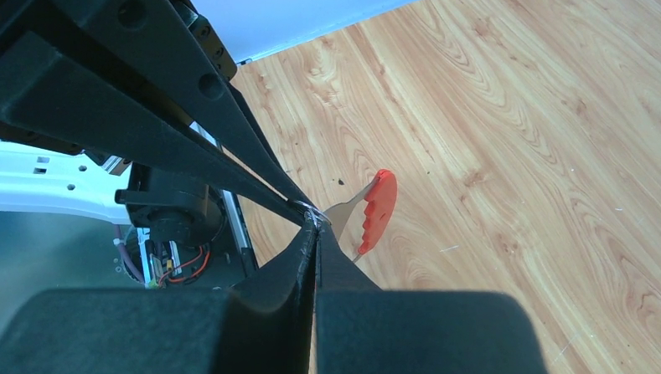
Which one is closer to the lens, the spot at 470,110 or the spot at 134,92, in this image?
spot at 134,92

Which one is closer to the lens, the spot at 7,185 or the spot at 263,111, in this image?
spot at 7,185

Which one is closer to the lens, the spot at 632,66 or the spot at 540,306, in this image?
spot at 540,306

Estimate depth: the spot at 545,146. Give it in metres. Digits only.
0.452

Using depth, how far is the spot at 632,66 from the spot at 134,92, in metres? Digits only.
0.624

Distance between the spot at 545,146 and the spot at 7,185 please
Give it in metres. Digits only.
0.559

